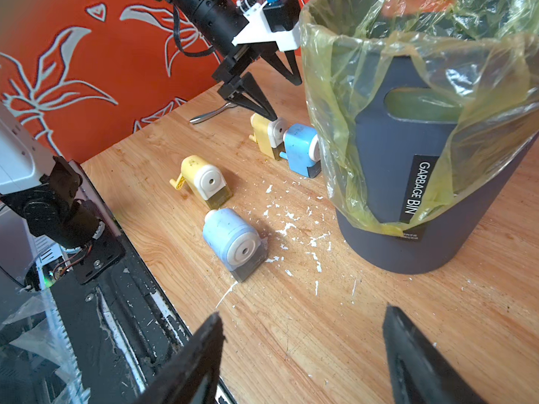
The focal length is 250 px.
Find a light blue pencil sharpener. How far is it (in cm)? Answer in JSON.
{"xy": [300, 153], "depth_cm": 45.5}
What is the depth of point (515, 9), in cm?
23.8
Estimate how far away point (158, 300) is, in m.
0.371
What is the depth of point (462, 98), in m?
0.124
